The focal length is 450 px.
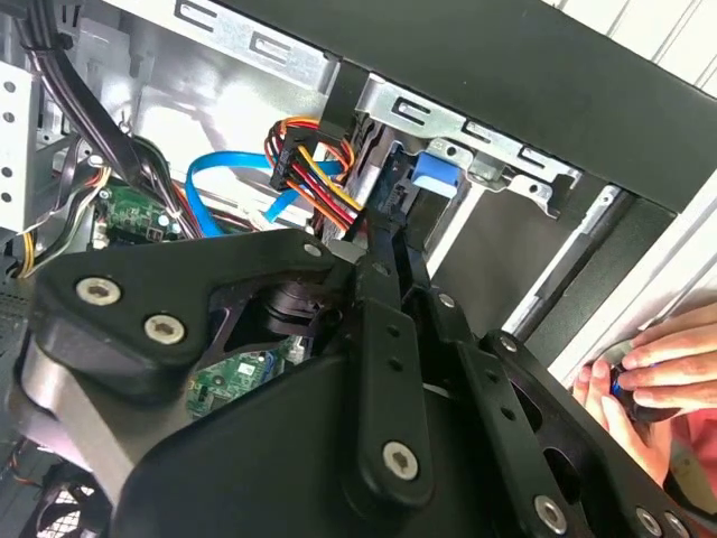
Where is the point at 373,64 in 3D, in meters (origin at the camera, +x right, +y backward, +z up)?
(0.005, -0.133, 0.061)

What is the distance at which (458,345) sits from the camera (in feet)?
0.332

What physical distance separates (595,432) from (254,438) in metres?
0.074

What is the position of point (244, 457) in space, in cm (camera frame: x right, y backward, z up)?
(-1.5, -6.0, -2.6)

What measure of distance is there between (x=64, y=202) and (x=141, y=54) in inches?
3.69

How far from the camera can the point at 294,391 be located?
7.5cm

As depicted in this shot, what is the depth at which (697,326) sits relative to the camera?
0.386m

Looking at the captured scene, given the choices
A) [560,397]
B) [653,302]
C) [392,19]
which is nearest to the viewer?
[560,397]

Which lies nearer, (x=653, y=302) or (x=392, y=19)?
(x=392, y=19)

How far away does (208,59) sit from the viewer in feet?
0.938

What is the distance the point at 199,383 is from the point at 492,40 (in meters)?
0.377

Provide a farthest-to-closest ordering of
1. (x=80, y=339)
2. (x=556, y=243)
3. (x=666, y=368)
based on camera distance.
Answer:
(x=666, y=368) → (x=556, y=243) → (x=80, y=339)

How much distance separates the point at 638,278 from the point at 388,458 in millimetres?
406

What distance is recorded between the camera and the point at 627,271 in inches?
6.70

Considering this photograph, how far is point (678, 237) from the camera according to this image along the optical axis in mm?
366

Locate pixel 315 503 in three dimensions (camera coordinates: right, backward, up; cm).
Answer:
(-0.5, -5.9, -3.2)

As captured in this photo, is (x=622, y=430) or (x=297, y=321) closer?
(x=297, y=321)

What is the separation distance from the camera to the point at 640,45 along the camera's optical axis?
290mm

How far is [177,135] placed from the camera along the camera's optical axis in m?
0.310

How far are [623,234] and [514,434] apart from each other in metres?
0.118

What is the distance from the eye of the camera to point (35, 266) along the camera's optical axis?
32.9cm

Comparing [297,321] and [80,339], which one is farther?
[297,321]

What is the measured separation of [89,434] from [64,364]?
0.035 ft
